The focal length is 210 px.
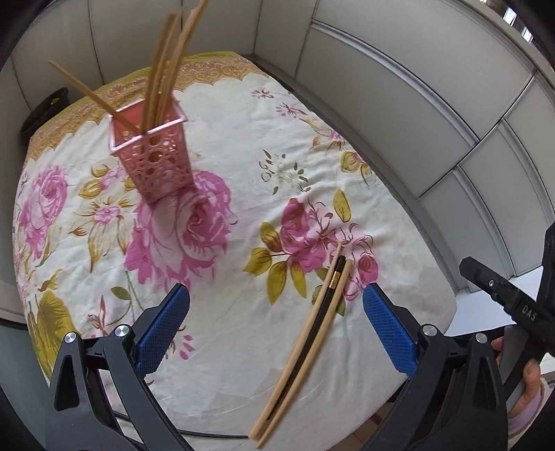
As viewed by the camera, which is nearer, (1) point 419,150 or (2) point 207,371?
(2) point 207,371

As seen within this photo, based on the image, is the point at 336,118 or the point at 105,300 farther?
the point at 336,118

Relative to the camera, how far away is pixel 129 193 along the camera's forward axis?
22.6 centimetres

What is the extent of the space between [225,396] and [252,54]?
137.9cm

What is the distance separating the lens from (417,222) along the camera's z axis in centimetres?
69.8

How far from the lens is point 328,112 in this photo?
2.624 ft

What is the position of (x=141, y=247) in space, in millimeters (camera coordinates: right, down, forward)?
(-151, 23, 202)

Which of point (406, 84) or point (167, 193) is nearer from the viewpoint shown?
point (167, 193)

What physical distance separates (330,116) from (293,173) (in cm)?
69.7

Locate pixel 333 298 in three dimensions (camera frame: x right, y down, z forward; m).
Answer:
(0.059, 0.076, 0.213)

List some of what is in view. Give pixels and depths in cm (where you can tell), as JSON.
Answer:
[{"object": "pink perforated square plastic holder", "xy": [152, 160], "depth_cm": 17.8}, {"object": "gold band", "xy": [334, 280]}]

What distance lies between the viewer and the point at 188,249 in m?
0.21

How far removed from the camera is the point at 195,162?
0.26m

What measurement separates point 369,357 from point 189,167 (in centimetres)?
29.6

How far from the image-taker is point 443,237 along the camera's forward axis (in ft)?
1.93

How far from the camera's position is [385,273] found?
23.6 centimetres

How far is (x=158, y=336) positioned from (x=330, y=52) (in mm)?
896

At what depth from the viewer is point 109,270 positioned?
0.18m
